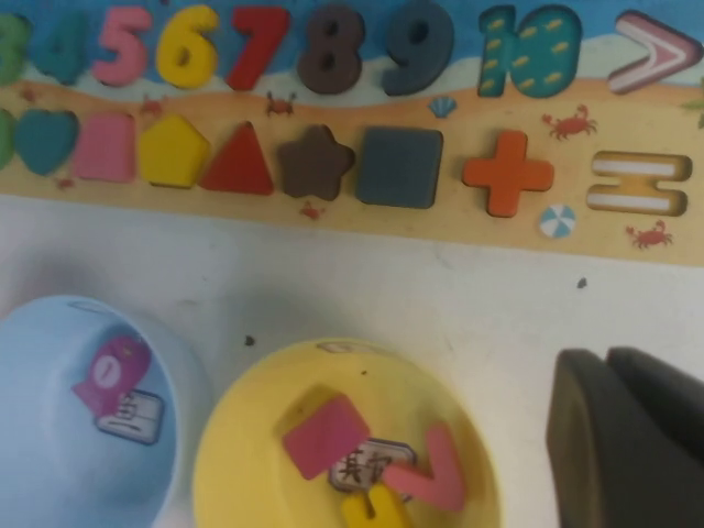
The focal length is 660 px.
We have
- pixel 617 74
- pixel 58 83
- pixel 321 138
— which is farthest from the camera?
pixel 58 83

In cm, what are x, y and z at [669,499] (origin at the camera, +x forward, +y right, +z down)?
(6.8, 3.3, 2.3)

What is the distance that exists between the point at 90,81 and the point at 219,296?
13.7 cm

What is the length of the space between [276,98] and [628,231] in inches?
6.52

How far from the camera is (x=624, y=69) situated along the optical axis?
26.2cm

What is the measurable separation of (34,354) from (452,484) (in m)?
0.206

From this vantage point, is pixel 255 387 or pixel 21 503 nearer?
pixel 255 387

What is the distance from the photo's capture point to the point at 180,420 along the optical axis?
265 millimetres

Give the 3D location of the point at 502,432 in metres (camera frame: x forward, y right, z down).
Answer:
(0.273, 0.065, 0.066)

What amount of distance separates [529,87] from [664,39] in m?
0.052

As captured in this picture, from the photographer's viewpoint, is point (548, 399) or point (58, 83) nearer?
point (548, 399)

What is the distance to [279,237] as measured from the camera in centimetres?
31.1

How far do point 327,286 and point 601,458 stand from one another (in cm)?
22.5

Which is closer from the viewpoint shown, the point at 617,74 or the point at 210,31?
the point at 617,74

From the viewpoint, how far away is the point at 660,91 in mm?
257

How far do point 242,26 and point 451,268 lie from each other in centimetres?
15.3

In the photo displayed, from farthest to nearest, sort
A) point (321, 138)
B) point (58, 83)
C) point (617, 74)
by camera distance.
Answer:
point (58, 83) > point (321, 138) > point (617, 74)

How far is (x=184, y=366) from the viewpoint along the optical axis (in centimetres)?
29.6

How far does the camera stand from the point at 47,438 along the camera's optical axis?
1.116 feet

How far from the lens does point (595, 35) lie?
0.266 meters

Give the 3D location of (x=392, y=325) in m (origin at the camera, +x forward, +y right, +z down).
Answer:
(0.291, 0.022, 0.023)

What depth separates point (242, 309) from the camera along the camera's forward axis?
31.6cm

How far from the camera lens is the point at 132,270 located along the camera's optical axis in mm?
338
